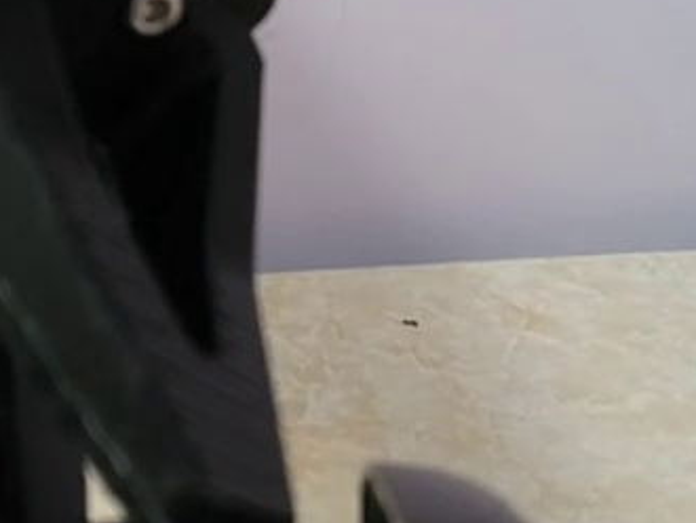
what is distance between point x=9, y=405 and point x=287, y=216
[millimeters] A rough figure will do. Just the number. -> 715
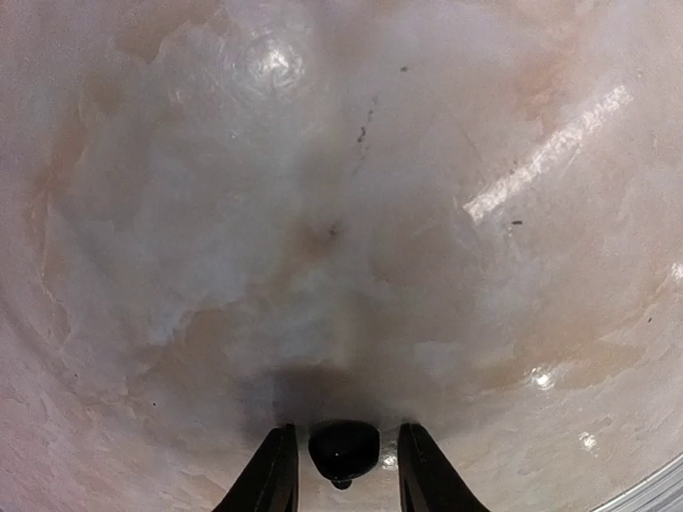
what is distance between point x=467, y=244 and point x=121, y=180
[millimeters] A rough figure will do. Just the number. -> 69
